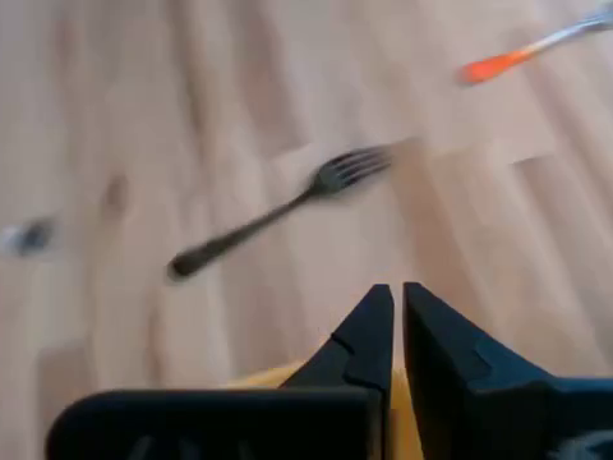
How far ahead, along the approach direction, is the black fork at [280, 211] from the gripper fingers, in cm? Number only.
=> 18.7
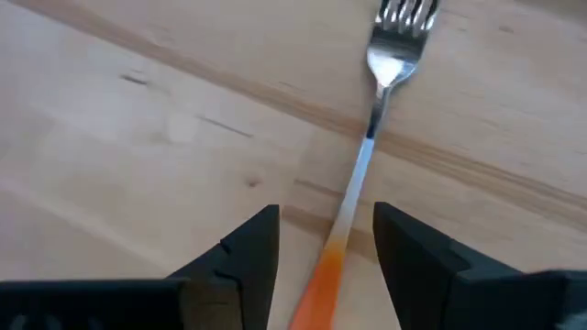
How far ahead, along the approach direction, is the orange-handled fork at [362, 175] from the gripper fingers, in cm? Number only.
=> 2.0
